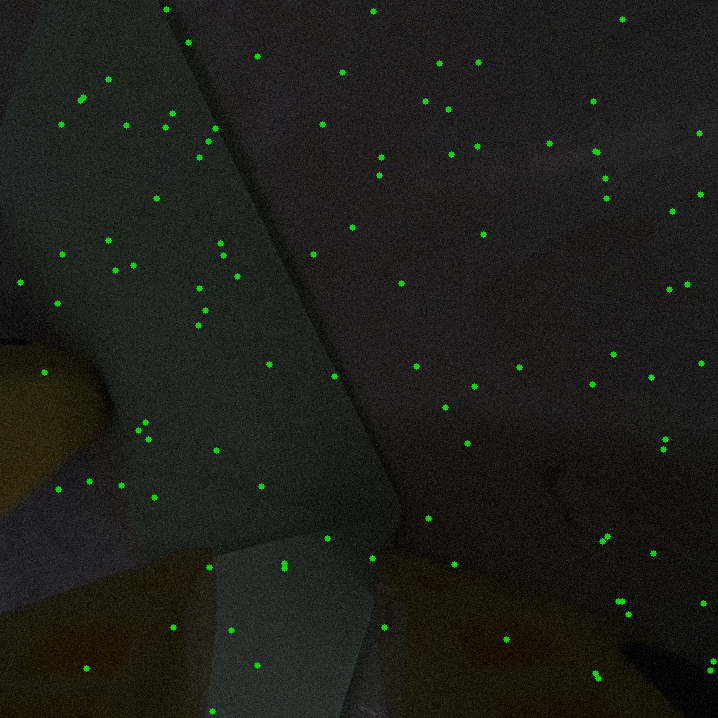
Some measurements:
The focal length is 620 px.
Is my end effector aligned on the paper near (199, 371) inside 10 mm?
no

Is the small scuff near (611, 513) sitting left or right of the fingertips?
right

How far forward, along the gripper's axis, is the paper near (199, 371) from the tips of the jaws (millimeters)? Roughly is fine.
35

